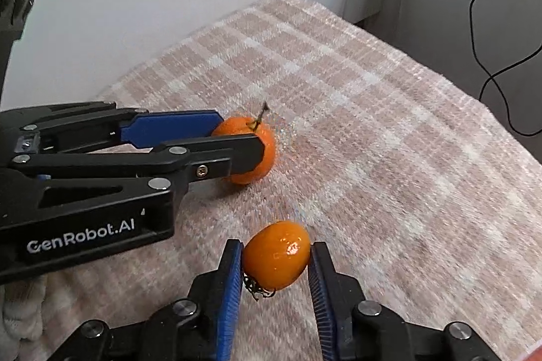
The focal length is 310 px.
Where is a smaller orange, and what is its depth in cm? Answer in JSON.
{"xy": [277, 254], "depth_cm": 10.8}
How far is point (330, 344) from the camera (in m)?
0.069
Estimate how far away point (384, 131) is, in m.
0.197
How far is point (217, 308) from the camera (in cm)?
7.8
